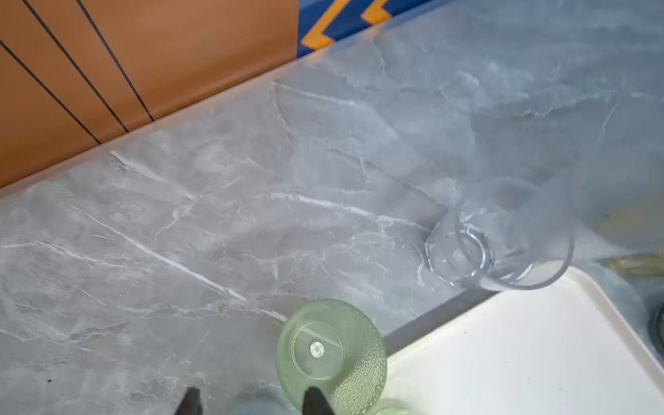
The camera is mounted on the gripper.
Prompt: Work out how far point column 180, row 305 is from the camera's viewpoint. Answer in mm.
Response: 335 mm

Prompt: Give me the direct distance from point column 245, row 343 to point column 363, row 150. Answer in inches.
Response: 9.2 in

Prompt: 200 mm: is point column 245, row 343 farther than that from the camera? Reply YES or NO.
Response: YES

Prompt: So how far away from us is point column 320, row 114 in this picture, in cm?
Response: 41.9 cm

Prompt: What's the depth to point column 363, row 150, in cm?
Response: 41.2 cm

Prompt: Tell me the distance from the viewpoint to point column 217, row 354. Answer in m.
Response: 0.328 m

